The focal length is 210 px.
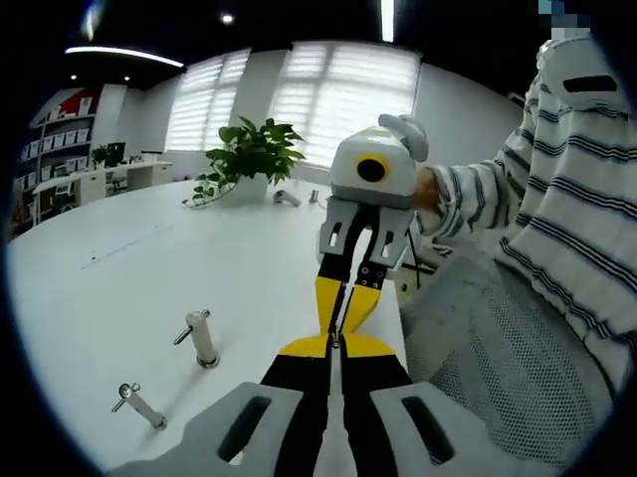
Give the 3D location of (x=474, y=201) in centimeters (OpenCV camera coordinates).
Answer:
(20.9, -6.0, 25.4)

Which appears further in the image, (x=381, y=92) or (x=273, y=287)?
(x=381, y=92)

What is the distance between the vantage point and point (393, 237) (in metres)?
0.18

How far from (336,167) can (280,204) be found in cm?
75.4

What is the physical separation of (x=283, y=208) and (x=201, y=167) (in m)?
2.76

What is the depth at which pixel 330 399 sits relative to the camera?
0.549 ft

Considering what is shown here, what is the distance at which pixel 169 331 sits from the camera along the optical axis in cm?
18.1

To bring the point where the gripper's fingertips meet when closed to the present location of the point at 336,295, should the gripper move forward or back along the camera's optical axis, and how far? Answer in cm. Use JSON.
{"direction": "forward", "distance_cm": 4.1}

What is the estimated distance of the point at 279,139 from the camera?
76.5cm

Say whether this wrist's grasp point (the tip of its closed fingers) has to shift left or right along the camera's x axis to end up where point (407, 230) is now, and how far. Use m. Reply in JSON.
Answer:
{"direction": "right", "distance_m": 0.064}

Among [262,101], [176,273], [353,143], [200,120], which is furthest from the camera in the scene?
[200,120]

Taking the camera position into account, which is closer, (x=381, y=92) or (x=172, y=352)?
(x=172, y=352)

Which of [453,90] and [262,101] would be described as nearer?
[453,90]

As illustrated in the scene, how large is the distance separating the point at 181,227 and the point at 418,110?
2452mm

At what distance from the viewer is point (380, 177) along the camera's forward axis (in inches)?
6.35

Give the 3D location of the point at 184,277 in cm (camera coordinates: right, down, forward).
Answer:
(-24.7, 6.0, 28.3)

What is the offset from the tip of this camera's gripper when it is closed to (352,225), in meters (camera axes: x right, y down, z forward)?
(0.015, -0.074, 0.075)

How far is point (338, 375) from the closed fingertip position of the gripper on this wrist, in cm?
12.5

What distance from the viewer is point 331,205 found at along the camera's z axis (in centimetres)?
20.1

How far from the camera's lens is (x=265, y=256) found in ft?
1.38

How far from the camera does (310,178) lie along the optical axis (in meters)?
2.35

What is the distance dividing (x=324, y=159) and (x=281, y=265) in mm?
2151

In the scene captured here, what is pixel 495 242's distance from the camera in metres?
0.23

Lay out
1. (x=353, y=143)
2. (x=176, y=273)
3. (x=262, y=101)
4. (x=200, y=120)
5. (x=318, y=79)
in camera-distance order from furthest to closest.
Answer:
(x=200, y=120) → (x=262, y=101) → (x=318, y=79) → (x=176, y=273) → (x=353, y=143)

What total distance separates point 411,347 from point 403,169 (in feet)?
0.86

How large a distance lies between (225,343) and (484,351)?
314mm

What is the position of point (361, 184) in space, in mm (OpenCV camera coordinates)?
(25, -50, 176)
